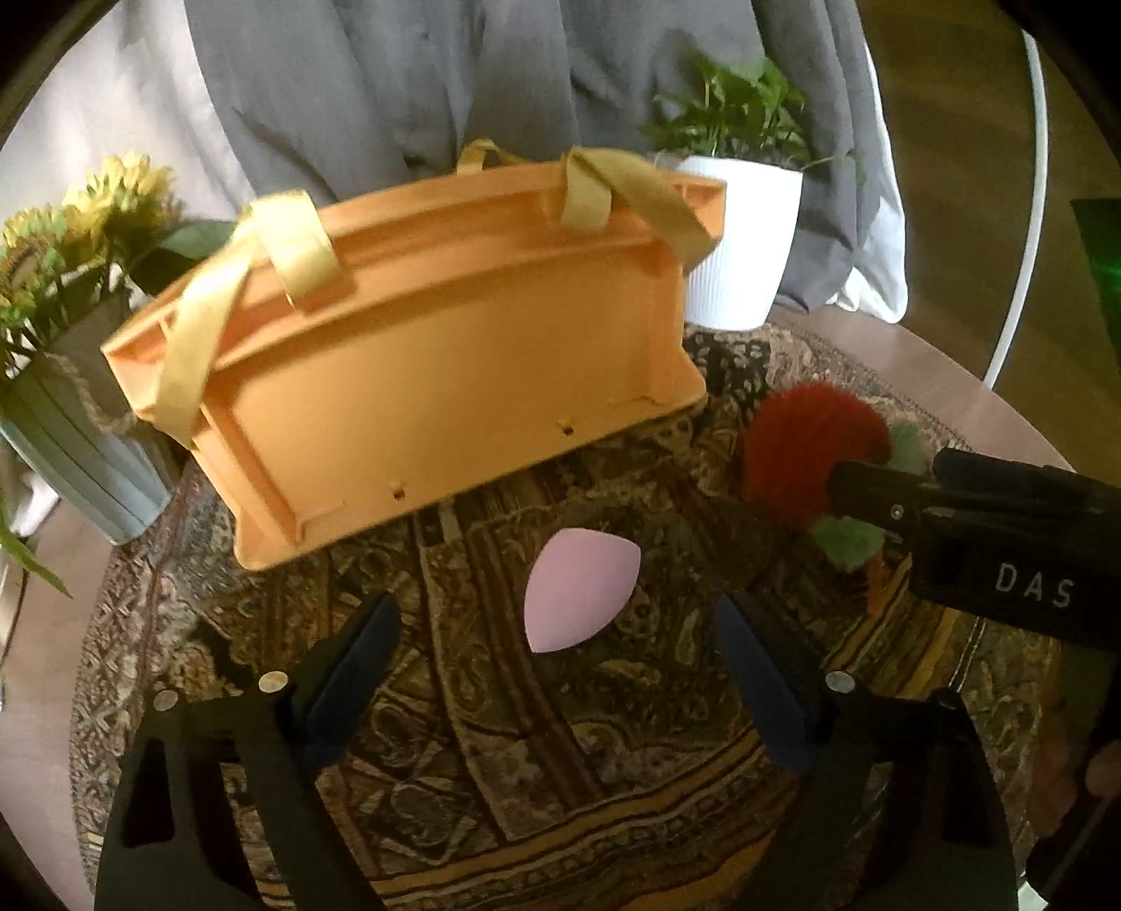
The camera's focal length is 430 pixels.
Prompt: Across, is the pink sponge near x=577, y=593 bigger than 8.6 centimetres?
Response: No

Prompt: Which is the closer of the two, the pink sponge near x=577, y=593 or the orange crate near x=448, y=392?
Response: The pink sponge

